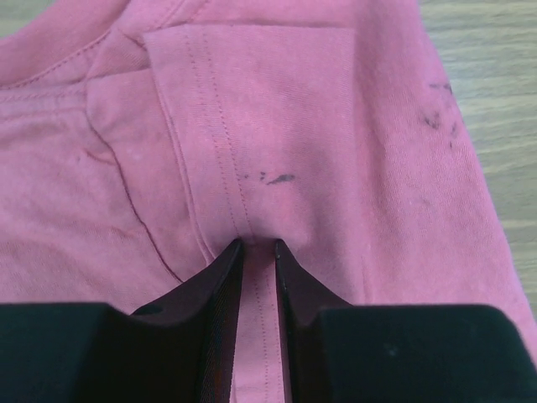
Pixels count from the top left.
The pink cloth at (294, 109) lies ahead of the gripper tips, along the gripper axis, by 0.04 m.
